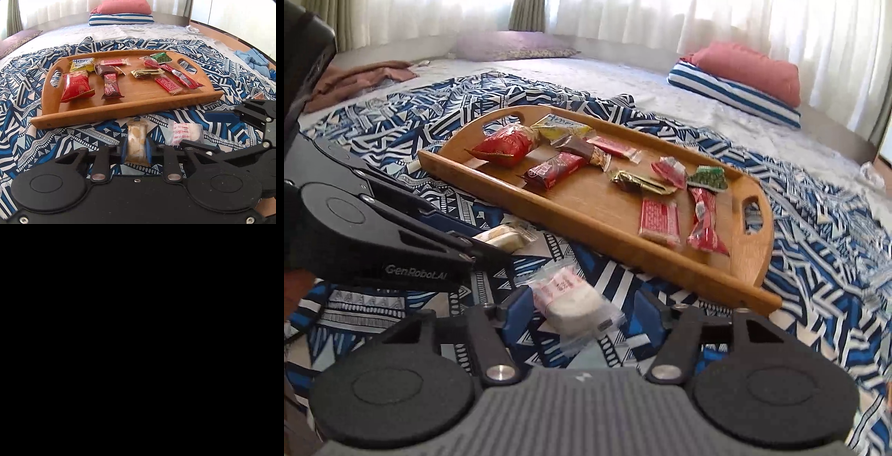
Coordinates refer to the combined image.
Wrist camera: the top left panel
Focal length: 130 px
Q: Is the distance from the camera to the wooden tray at (x=131, y=105) smaller than the distance from the camera to the dark bar at (x=111, y=85)?
A: yes
Q: Check if the spot at (x=214, y=68) is closer to camera than the red bag at (x=75, y=85).
A: no
Q: Distance between the spot at (x=136, y=122) and the wooden tray at (x=131, y=105) please
Use cm.
A: 3.2 cm
Q: camera to the spot at (x=136, y=122) distance pls
Use cm.
A: 17.2 cm
Q: In terms of distance to the camera, which is greater: the spot at (x=160, y=5) or the spot at (x=33, y=149)?
A: the spot at (x=160, y=5)
Q: From the spot at (x=214, y=68), how far is the dark bar at (x=111, y=85)? Use cm.
A: 35.9 cm
Q: How far is it from the spot at (x=230, y=74) over to the red bag at (x=75, y=85)? Use cm.
A: 47.7 cm
Q: How far into the scene is the spot at (x=154, y=19), counting from the camera? Use cm.
A: 136.3 cm
